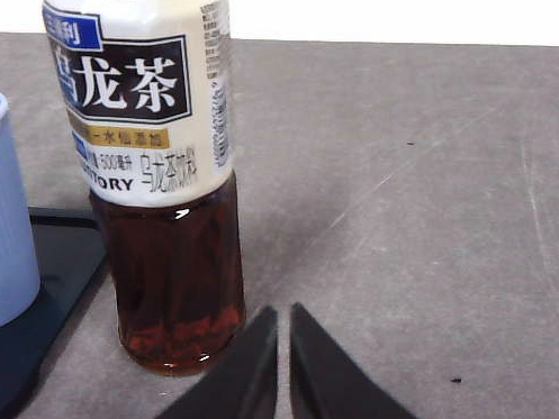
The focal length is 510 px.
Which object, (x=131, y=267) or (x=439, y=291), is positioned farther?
(x=439, y=291)

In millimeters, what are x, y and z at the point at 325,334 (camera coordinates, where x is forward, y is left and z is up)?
(105, -9, -26)

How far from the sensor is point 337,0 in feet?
2.09

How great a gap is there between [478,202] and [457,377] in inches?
6.23

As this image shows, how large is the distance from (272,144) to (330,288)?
18.1 cm

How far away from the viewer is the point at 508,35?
64.4cm

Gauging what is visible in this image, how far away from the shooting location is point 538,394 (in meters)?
0.24

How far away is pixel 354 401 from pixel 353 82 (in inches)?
20.00

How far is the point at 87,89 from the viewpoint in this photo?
165 millimetres

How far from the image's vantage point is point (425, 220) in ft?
1.14

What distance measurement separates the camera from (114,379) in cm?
24.3

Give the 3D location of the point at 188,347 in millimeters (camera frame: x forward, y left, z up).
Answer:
(237, 42, -64)

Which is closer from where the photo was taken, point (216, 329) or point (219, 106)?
point (219, 106)

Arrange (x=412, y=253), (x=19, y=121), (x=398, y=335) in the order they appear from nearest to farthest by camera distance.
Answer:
(x=398, y=335) → (x=412, y=253) → (x=19, y=121)

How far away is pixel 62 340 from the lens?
0.26 metres

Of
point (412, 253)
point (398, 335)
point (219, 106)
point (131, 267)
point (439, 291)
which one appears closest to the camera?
point (219, 106)

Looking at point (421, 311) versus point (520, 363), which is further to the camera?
point (421, 311)

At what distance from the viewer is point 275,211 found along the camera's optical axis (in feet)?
1.17

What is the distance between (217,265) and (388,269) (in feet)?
0.42

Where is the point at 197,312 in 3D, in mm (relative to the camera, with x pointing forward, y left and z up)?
(228, 37, -46)

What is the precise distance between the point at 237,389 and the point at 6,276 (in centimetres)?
21.3

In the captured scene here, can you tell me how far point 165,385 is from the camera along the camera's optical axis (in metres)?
0.24

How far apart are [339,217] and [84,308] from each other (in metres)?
0.17
